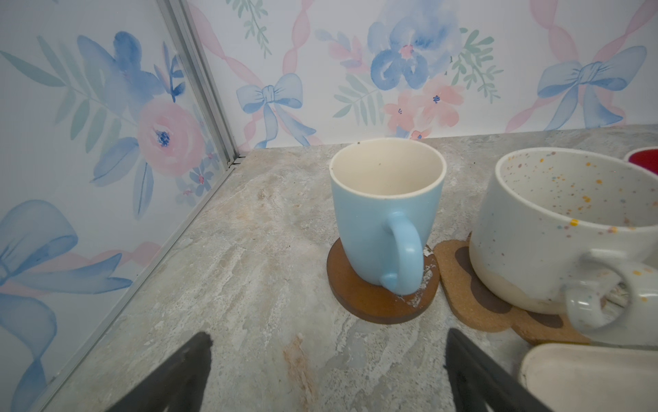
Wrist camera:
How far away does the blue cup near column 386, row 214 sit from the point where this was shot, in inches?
Depth: 5.7 inches.
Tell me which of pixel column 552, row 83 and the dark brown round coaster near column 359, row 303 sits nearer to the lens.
The dark brown round coaster near column 359, row 303, it seems.
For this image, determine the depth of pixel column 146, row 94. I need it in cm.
It's 36.2 centimeters away.
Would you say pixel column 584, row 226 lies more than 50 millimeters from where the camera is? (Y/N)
Y.
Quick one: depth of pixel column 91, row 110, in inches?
The camera is 11.4 inches from pixel column 91, row 110.
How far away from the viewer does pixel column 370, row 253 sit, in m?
Estimated at 0.174 meters.
